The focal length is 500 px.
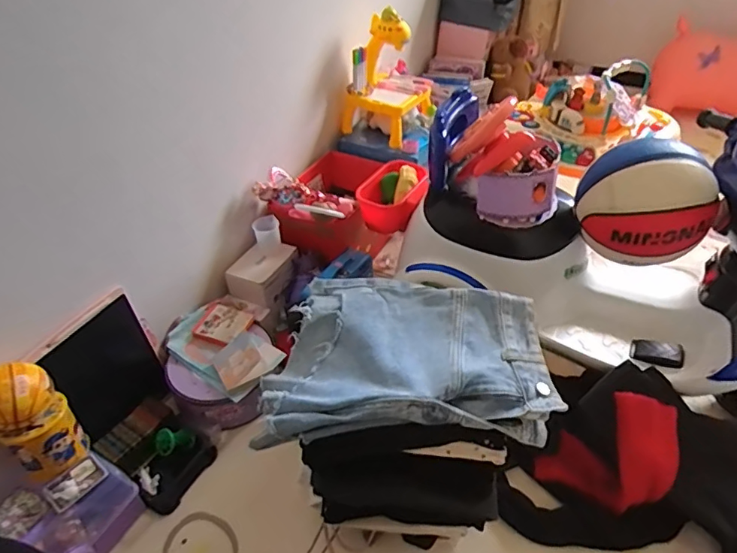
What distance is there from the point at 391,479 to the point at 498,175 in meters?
0.489

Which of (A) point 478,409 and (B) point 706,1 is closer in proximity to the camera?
(A) point 478,409

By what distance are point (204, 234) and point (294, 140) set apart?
0.991 feet

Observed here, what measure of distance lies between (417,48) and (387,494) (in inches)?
55.01

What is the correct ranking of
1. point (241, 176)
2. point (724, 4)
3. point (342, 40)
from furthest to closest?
point (724, 4)
point (342, 40)
point (241, 176)

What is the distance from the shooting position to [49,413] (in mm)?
716

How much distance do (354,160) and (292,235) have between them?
0.327 meters

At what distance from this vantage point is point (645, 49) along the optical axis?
212.7cm

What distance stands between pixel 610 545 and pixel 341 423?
50.4 centimetres

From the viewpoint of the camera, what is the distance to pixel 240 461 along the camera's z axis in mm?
887

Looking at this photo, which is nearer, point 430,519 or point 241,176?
point 430,519

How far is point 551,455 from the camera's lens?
33.58 inches

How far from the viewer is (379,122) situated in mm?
1323

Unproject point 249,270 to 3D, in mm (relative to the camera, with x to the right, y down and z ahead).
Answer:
(-262, -14, 1091)

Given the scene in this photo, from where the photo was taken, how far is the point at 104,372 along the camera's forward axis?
42.19 inches

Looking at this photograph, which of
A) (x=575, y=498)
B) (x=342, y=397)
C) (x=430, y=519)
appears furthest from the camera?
(x=575, y=498)

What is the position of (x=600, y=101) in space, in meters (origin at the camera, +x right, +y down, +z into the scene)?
(0.527, -0.398, 1.130)

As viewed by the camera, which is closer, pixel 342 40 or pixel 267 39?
pixel 267 39

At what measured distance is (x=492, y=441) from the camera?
2.063ft

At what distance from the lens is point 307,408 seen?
587 mm

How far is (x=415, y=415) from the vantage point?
1.915ft

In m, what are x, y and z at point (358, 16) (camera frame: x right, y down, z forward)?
(-0.025, -0.659, 1.264)

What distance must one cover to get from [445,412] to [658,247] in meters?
0.423
